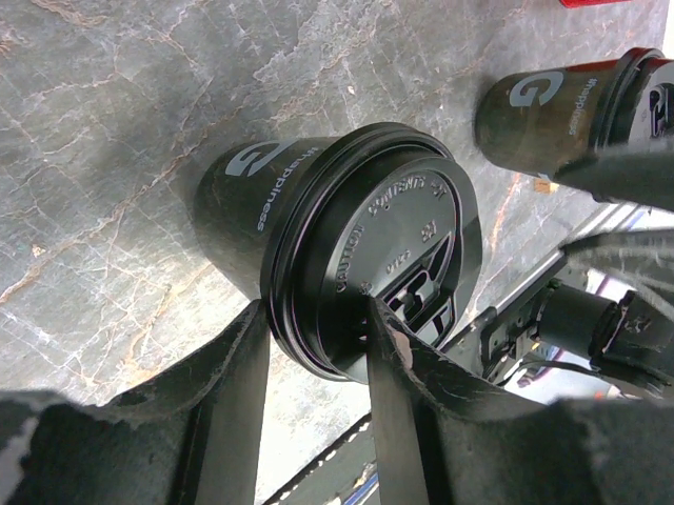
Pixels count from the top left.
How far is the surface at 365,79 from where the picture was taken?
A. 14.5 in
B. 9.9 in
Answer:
B
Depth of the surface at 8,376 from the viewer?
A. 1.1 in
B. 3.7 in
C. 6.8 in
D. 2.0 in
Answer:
C
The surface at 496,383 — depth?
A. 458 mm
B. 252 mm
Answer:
A
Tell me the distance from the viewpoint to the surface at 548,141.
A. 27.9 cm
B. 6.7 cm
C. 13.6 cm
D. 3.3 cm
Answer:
A
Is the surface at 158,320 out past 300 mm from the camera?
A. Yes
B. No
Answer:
B
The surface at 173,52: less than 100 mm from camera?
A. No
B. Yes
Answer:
A
